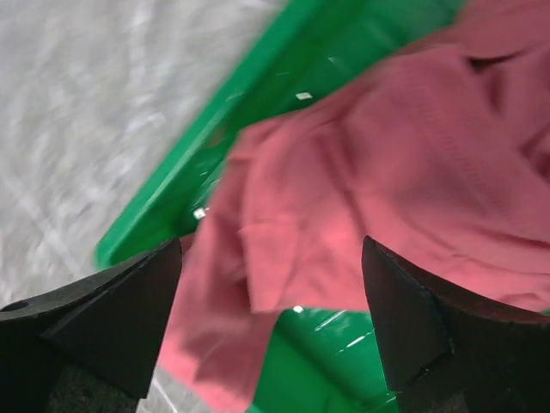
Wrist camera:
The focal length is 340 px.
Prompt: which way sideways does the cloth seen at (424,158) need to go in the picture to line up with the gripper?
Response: left

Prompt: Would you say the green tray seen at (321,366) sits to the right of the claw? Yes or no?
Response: yes

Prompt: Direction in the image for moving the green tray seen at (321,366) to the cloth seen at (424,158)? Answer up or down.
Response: up

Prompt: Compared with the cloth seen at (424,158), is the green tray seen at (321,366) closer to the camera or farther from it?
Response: farther

